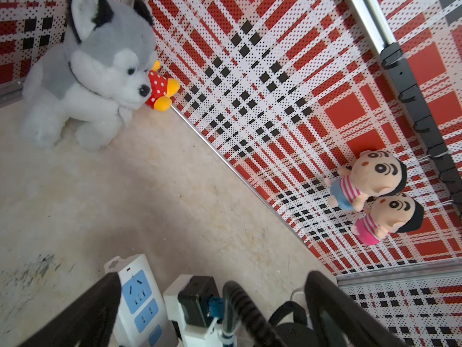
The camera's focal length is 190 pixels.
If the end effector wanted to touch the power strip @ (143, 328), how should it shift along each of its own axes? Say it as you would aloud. Left eight centimetres, down seventeen centimetres, forward seven centimetres.
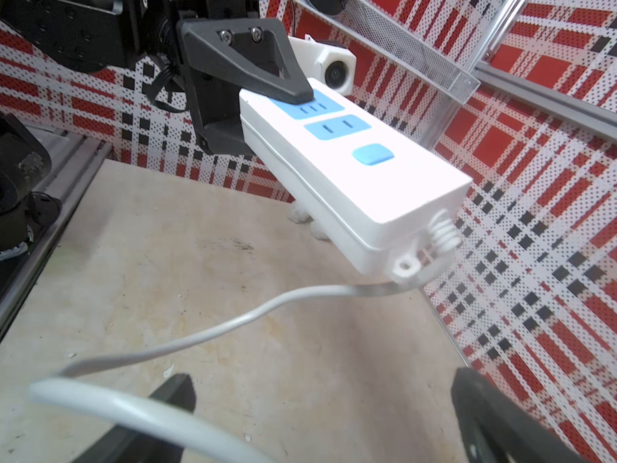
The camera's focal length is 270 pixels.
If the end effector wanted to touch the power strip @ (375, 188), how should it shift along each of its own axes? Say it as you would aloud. Right two centimetres, up six centimetres, forward four centimetres.
